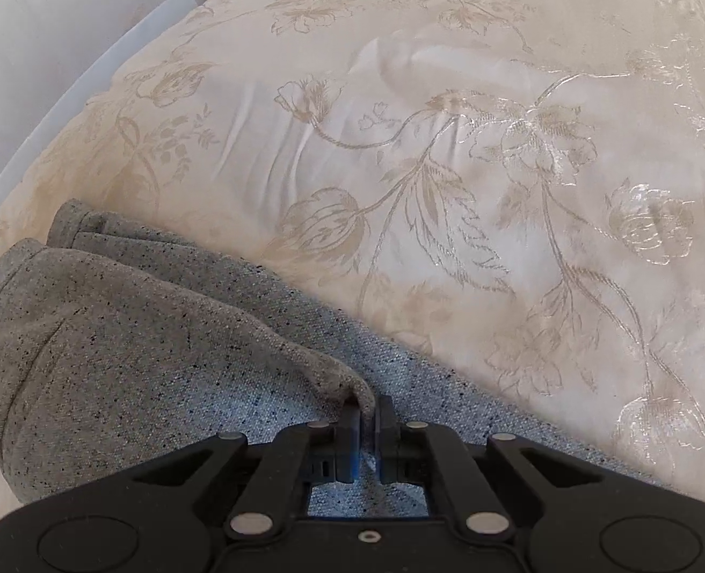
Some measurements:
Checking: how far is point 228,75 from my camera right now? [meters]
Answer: 0.283 meters
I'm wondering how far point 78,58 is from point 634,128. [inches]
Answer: 46.7 inches
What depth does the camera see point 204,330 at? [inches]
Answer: 6.7 inches
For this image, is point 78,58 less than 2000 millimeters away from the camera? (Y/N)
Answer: Y
